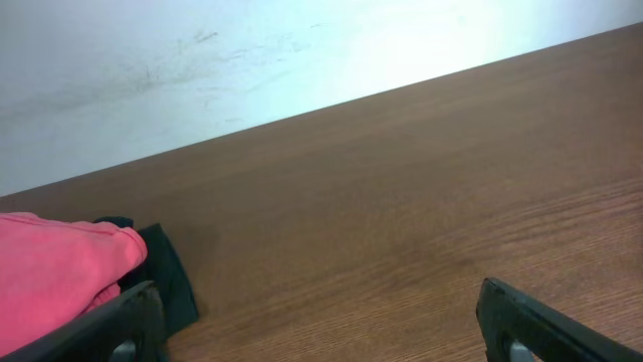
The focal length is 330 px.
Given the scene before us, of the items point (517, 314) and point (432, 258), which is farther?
point (432, 258)

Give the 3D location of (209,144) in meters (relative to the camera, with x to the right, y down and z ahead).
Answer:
(-0.205, -0.067, 0.590)

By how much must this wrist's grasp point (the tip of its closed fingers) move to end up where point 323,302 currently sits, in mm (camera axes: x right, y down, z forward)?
(1, 71, 188)

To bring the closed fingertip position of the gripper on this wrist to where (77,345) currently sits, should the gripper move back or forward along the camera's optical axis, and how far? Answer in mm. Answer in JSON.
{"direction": "back", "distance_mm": 32}

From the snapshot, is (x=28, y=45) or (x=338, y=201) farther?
(x=28, y=45)

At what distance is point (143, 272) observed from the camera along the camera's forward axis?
0.33 m

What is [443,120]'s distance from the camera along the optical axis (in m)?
0.50

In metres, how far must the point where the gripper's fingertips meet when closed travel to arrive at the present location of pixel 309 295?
0.21

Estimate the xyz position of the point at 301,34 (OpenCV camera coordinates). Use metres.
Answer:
(-0.035, -0.246, 0.545)

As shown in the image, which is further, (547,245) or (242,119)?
(242,119)

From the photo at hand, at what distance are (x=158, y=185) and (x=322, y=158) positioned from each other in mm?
259

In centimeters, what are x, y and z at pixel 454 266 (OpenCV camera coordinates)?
(11.7, 7.5, 28.7)

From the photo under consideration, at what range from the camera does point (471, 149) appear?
1.396ft

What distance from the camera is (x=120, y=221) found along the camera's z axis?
0.39 m

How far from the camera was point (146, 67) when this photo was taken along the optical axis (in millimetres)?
519

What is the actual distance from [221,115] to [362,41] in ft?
0.93

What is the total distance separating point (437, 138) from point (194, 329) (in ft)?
1.25

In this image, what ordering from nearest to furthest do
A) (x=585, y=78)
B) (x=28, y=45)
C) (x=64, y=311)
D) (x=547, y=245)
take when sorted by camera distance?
(x=64, y=311) < (x=547, y=245) < (x=28, y=45) < (x=585, y=78)

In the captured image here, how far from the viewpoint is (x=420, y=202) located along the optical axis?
1.188 feet

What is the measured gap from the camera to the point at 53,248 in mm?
259

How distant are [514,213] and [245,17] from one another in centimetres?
46.7

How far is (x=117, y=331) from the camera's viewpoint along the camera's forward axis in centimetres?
7.5

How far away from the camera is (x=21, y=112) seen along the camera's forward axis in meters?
0.51

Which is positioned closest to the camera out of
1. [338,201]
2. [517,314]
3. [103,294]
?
[517,314]

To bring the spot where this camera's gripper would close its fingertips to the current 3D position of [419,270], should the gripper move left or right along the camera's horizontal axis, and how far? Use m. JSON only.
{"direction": "right", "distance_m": 0.087}

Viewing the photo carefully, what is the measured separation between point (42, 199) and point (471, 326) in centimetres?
65.9

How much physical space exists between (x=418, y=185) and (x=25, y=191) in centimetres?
67.4
